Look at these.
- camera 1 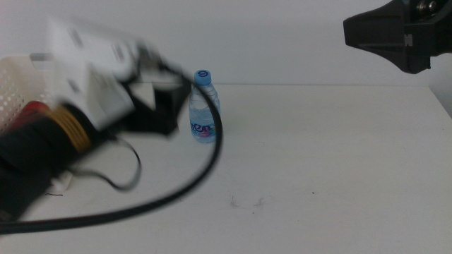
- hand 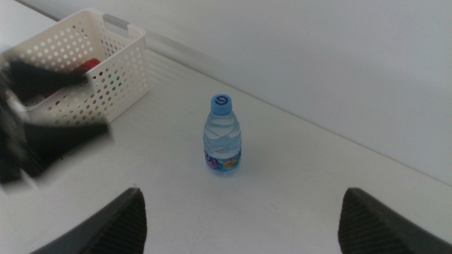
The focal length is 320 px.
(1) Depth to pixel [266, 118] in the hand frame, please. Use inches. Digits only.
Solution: 27.4
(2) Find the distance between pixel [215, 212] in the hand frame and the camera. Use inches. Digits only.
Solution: 21.5
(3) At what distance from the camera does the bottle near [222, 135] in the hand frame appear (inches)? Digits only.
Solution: 19.6
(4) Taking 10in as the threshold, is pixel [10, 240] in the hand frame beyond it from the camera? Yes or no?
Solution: yes
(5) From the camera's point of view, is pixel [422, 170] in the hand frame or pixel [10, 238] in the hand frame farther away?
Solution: pixel [422, 170] in the hand frame
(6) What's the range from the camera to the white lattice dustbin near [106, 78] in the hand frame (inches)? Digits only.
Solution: 23.0
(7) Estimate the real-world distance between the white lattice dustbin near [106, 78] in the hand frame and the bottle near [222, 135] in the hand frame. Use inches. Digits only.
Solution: 9.9
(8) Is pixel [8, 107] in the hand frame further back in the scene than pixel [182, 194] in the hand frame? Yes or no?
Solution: no
